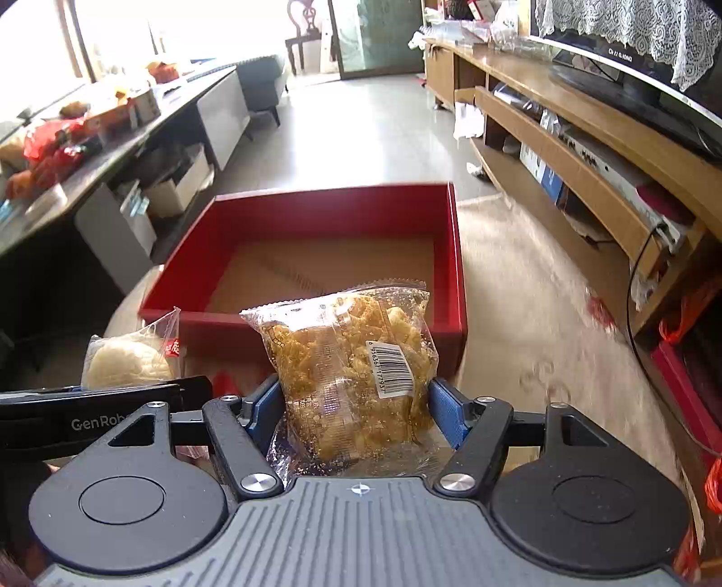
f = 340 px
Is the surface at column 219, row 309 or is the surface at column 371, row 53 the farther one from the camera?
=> The surface at column 371, row 53
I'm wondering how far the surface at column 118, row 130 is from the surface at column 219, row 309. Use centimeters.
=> 76.0 cm
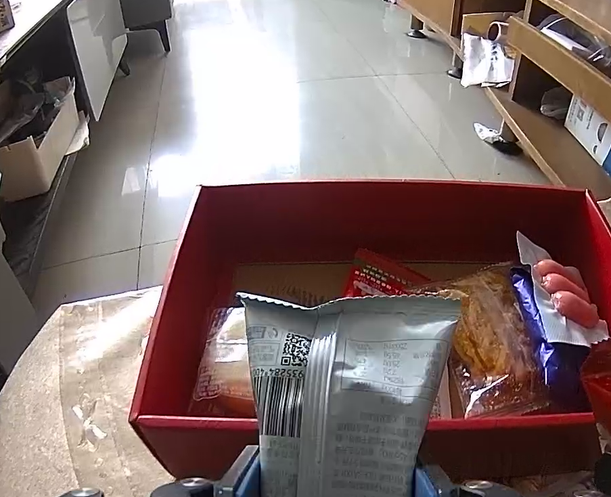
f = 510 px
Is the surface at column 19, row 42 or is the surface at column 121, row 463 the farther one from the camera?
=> The surface at column 19, row 42
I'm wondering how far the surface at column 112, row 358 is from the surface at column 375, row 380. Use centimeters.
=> 23.7 cm
